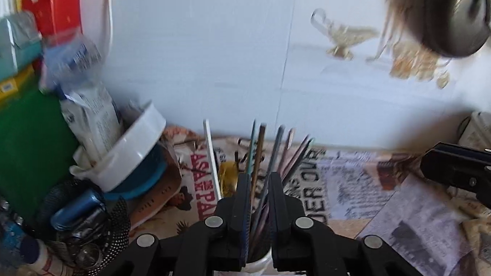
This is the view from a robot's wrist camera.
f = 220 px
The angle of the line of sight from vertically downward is 50°.
